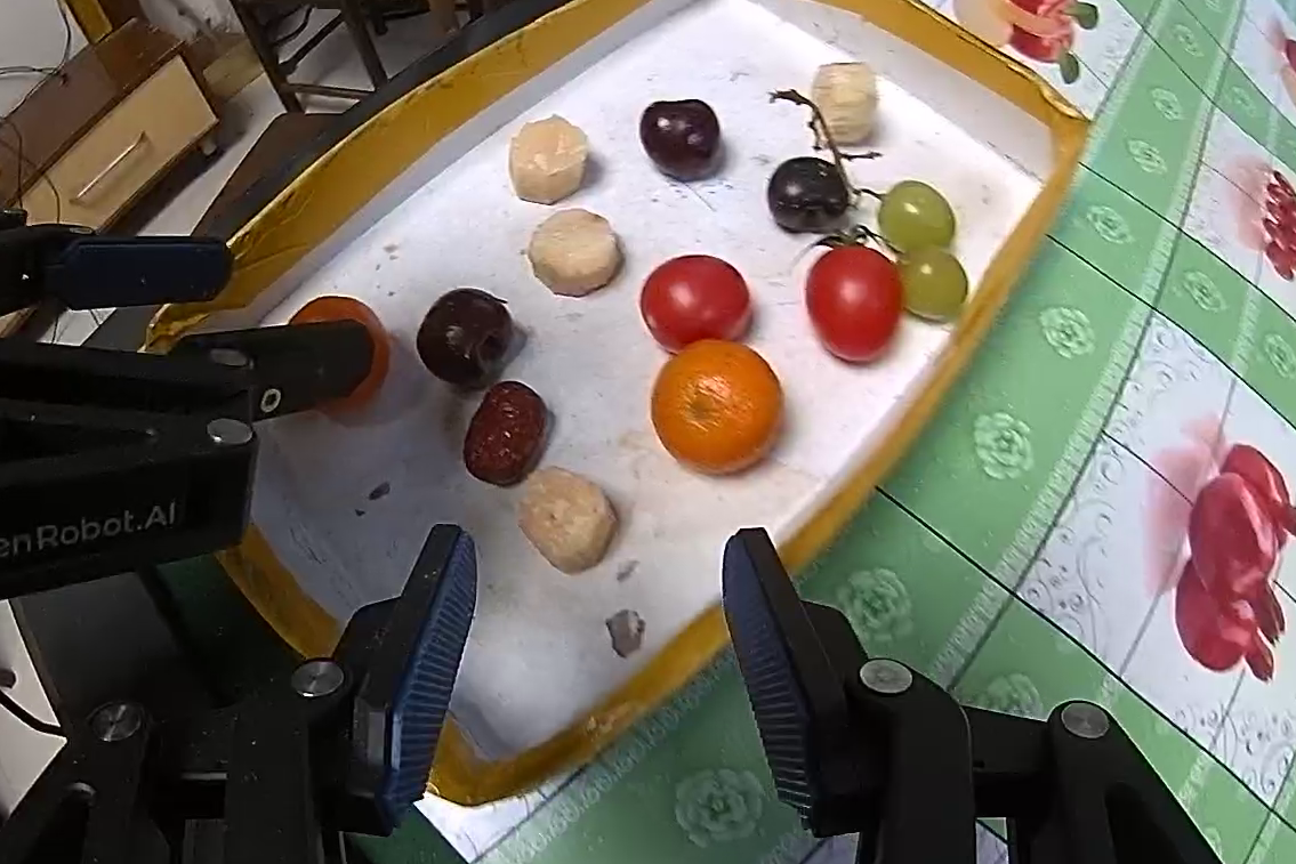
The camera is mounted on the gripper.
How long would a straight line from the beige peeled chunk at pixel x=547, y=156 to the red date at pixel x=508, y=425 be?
Approximately 9.9 centimeters.
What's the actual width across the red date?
Around 2.2 centimeters across.
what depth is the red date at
Approximately 19.5 centimeters.
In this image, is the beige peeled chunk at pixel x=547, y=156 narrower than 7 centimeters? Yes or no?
yes
